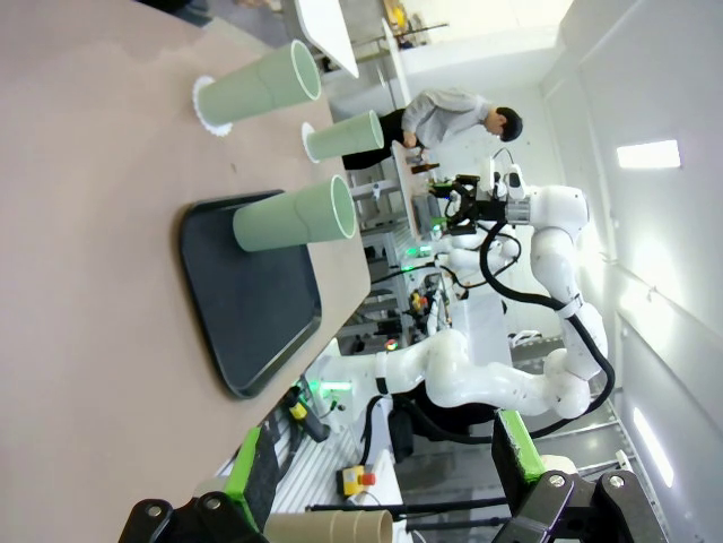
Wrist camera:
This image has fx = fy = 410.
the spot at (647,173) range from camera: 2.685 meters
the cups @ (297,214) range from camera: 0.522 meters
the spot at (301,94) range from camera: 0.488 meters
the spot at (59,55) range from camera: 0.284 meters
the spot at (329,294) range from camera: 0.867 meters
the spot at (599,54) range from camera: 2.914 meters
